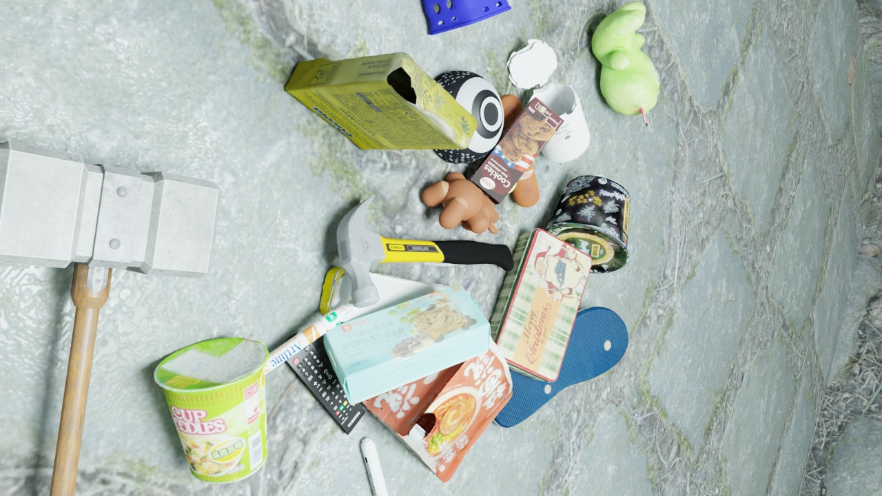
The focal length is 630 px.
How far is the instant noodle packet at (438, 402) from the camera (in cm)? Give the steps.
Edges: (497, 346), (403, 442)
Physical span ≈ 17.5 cm
Apparent span = √((497 - 403)² + (442 - 346)²) = 134 px
Distance from the camera = focal length · physical span / apparent span = 630 · 17.5 / 134 = 82.3 cm
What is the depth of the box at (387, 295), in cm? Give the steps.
Edges: (326, 274), (440, 289)
Physical span ≈ 13.9 cm
Apparent span = √((440 - 326)² + (289 - 274)²) = 115 px
Distance from the camera = focal length · physical span / apparent span = 630 · 13.9 / 115 = 76.1 cm
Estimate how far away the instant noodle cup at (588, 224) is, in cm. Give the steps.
Edges: (593, 175), (593, 272)
Physical span ≈ 15.3 cm
Apparent span = 272 - 175 = 97 px
Distance from the camera = focal length · physical span / apparent span = 630 · 15.3 / 97 = 99.4 cm
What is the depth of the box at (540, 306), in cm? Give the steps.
Edges: (557, 237), (517, 372)
Physical span ≈ 20.7 cm
Apparent span = √((557 - 517)² + (372 - 237)²) = 141 px
Distance from the camera = focal length · physical span / apparent span = 630 · 20.7 / 141 = 92.5 cm
